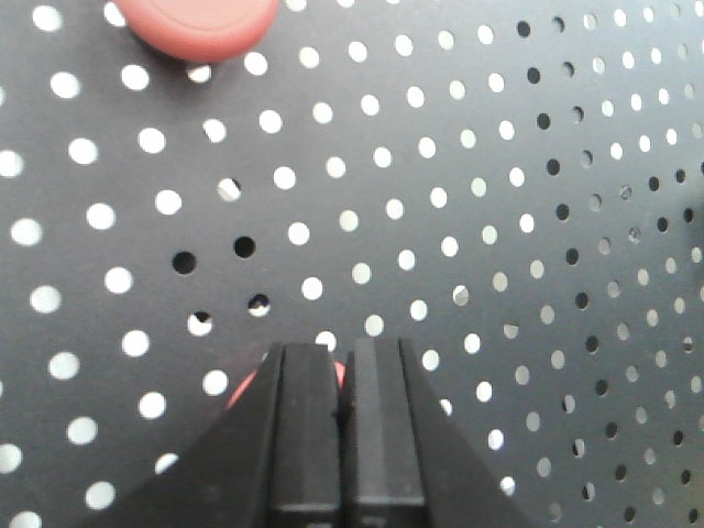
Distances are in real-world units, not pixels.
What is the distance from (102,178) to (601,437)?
18.8 cm

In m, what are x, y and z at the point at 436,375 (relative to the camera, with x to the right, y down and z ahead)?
(0.030, 0.043, 0.172)

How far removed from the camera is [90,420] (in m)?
0.134

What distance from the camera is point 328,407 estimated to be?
91 mm

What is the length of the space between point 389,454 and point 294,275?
0.274 feet

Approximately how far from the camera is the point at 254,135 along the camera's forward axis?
0.500ft

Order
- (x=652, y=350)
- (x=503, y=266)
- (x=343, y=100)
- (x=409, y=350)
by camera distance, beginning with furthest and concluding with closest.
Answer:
(x=652, y=350) > (x=503, y=266) > (x=343, y=100) > (x=409, y=350)

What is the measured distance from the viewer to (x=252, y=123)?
0.500 feet

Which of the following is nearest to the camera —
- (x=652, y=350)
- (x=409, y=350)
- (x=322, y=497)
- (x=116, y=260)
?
(x=322, y=497)

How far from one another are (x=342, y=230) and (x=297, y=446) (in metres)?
0.087

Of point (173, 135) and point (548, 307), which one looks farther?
point (548, 307)

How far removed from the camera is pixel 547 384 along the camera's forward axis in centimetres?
19.0

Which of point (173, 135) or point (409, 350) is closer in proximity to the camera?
point (409, 350)

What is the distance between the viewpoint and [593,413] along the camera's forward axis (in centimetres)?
19.8

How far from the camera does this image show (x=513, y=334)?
0.609 feet

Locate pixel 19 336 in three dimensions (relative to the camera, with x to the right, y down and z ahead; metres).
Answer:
(-0.076, 0.023, 0.128)

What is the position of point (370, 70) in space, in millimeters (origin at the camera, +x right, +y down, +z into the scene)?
(9, -52, 167)

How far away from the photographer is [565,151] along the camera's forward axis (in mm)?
197

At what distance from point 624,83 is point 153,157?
0.176 metres

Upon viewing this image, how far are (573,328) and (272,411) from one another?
0.475 ft

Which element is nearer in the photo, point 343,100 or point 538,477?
point 343,100

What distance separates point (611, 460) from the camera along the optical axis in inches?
7.88
